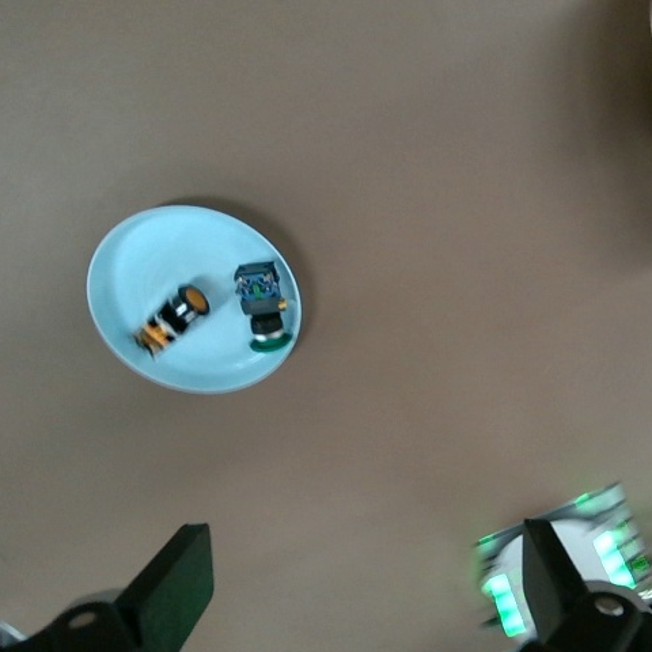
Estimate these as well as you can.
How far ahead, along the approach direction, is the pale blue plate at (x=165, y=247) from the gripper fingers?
309 millimeters
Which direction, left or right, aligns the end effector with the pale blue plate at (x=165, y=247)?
left
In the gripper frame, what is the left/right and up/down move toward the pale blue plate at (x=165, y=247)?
left 201 millimeters, up 110 millimeters
